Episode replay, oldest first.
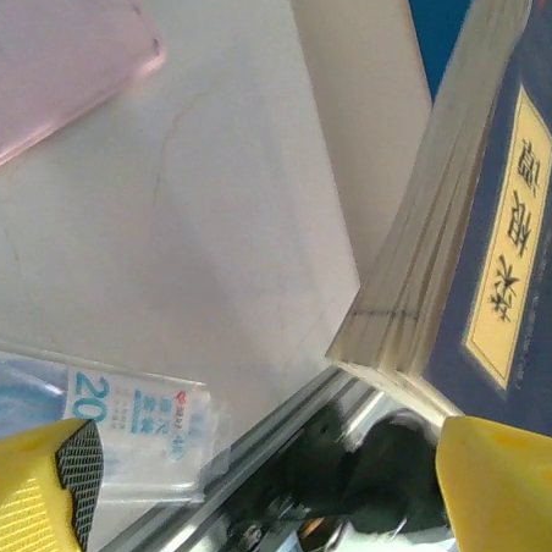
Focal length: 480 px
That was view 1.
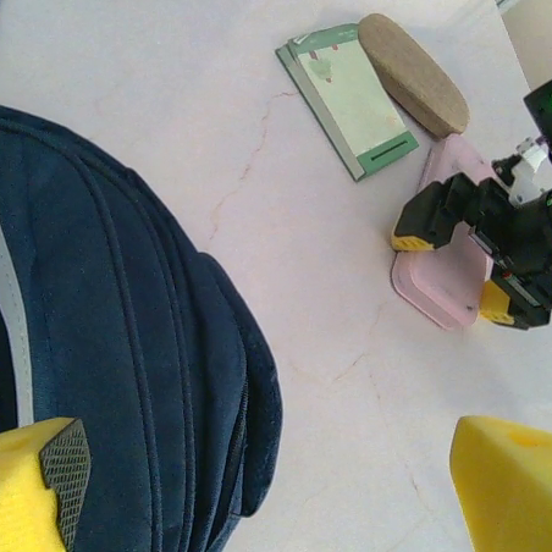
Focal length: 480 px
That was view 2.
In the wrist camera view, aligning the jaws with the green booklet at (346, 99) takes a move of 0.076 metres right and 0.015 metres up.
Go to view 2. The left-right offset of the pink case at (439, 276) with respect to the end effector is 0.155 metres right.
